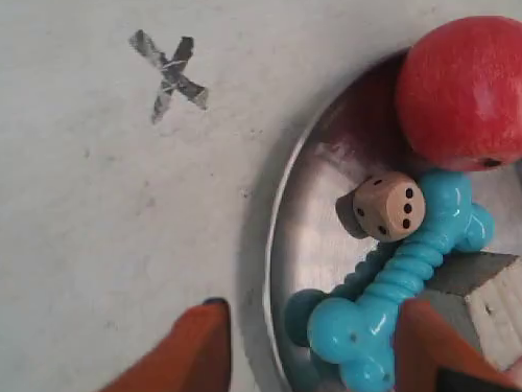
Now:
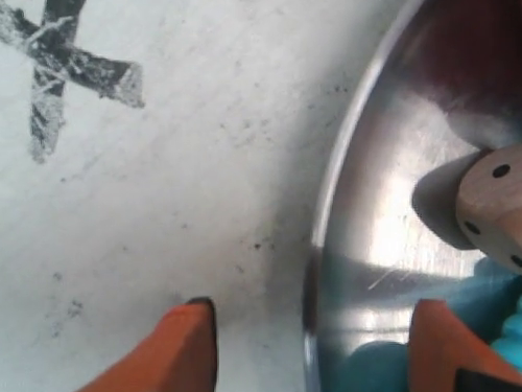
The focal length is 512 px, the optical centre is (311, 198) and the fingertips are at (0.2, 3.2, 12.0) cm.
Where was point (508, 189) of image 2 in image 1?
[379, 188]
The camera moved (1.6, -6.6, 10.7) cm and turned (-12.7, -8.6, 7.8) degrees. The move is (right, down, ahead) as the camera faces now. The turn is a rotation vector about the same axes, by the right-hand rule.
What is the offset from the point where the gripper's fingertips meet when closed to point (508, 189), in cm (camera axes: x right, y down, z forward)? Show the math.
Match in image 1: (379, 188)
Lens distortion: small
Corrected for the turn = (379, 188) rotated by (12.7, 8.6, -7.8) degrees = (453, 55)
Disparity in y = 55 - 189 = -134 px
Pixels from centre = 55 - 198 = -143 px
Depth = (focal length * move down - pixels from centre * move ahead) / disparity = (512 * (-6.6) - (-143) * 10.7) / (-134) = (-3379.2 - (-1530.1)) / (-134) = -1849.1 / (-134) = 13.8 cm
Right of the camera = (x - centre x) * depth / focal length = (508 - 311) * 13.8 / 512 = 5.3 cm
Down from the camera = (y - centre y) * depth / focal length = (189 - 198) * 13.8 / 512 = -0.2 cm
Offset = (right, down, depth) - fingertips = (5.3, -0.2, 13.8) - (0.2, 3.2, 12.0) = (5.1, -3.4, 1.8) cm
Is that point where the fingertips would close? no
